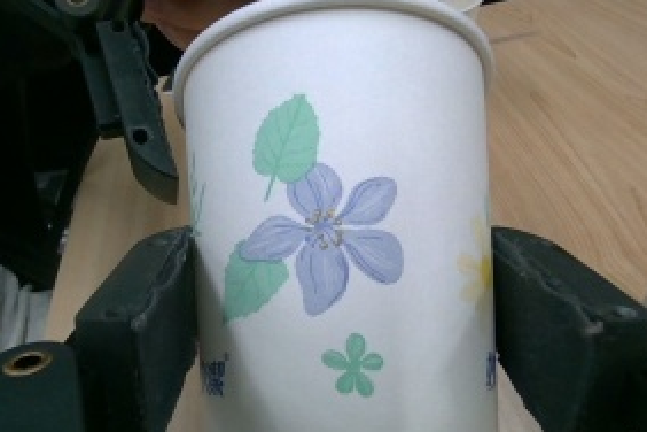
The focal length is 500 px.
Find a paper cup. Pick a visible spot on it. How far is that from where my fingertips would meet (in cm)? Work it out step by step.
Where the fingertips would meet: pixel (339, 265), depth ≈ 11.2 cm
Paper cup: pixel (331, 81), depth ≈ 7.8 cm
Forward = object depth − fingertip depth = 7.8 − 11.2 = -3.4 cm
Right of the fingertips ≈ -0.4 cm
Down from the fingertips ≈ -3.1 cm
Straight-line distance = √(forward² + right² + down²) = √((-3.4)² + (-0.4)² + (-3.1)²) = 4.6 cm
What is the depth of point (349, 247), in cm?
7.5
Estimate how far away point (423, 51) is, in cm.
8.1
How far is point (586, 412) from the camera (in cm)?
6.7
